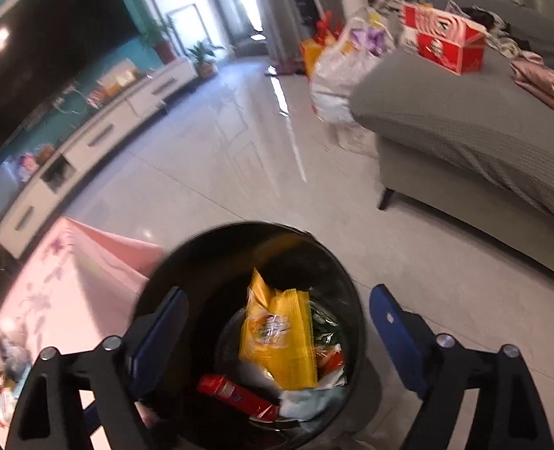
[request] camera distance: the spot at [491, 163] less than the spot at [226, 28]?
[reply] yes
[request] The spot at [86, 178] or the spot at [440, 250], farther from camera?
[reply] spot at [86, 178]
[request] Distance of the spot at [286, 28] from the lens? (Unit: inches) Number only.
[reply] 61.4
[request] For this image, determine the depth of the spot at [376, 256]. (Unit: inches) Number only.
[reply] 25.3
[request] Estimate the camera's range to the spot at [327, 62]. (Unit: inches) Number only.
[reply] 26.3
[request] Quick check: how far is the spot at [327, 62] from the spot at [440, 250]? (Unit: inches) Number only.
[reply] 25.0
